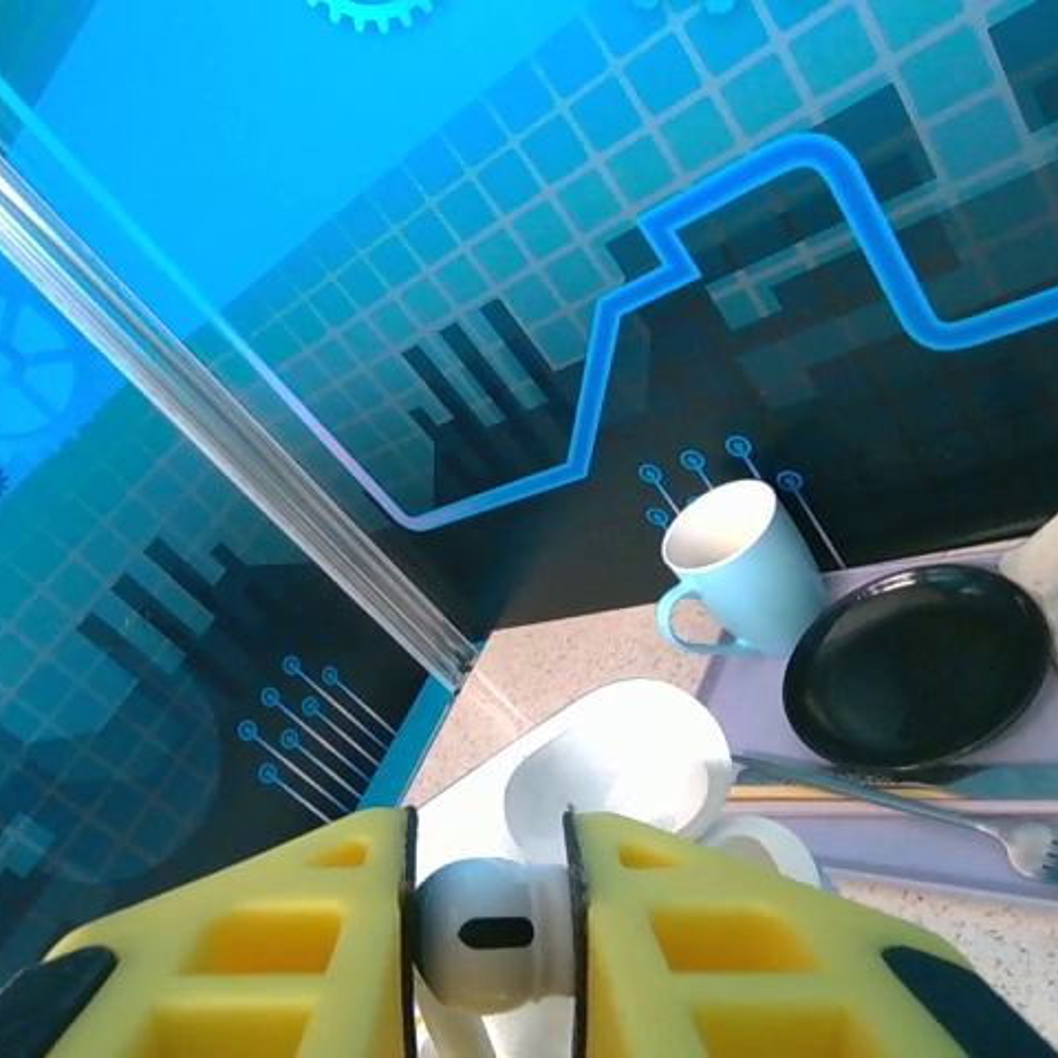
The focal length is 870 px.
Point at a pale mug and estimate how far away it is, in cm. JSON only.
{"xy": [735, 549], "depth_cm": 59.0}
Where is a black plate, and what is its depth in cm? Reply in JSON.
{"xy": [922, 666], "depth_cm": 50.1}
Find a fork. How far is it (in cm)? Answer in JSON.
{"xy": [1048, 854], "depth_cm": 38.8}
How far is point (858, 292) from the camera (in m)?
0.483
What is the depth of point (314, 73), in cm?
53.1
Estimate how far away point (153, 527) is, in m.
0.750
